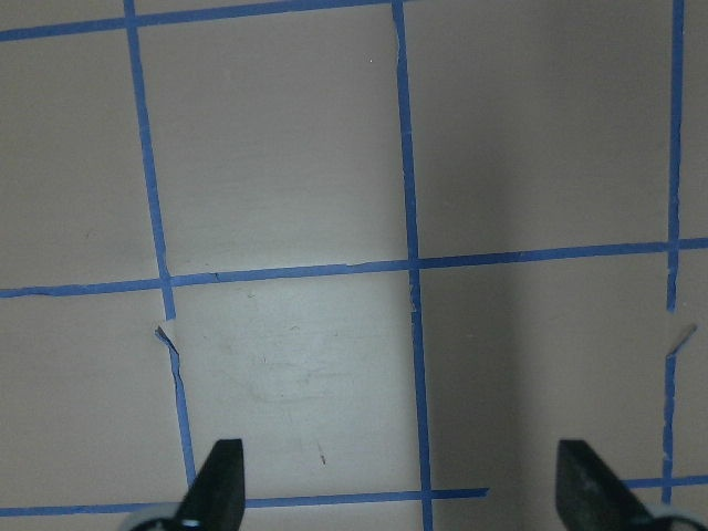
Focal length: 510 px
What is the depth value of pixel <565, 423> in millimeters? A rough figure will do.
508
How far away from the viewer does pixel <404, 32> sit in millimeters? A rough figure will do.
455
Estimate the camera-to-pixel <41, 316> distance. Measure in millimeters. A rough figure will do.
511
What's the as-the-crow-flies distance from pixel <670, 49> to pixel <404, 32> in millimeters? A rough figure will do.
236
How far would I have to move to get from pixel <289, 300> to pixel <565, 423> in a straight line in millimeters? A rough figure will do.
300
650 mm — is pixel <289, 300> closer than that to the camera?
Yes
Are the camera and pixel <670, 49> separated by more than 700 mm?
No
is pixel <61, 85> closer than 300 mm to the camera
No
